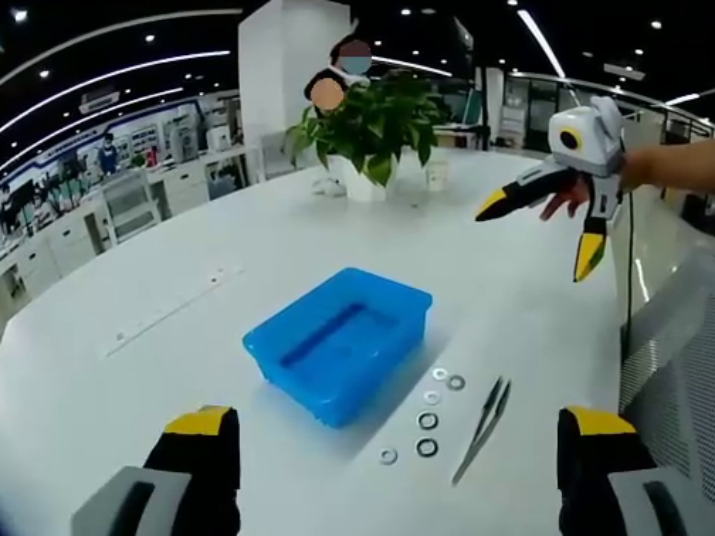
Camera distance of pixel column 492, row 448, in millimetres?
Approx. 196 mm

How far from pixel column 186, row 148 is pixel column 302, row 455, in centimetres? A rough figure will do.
Approx. 354 cm

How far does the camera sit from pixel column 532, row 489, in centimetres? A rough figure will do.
Approx. 15 cm

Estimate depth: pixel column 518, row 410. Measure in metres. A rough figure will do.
Approx. 0.22 m

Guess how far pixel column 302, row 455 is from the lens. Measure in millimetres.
Approx. 213 mm

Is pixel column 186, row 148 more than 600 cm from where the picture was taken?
No

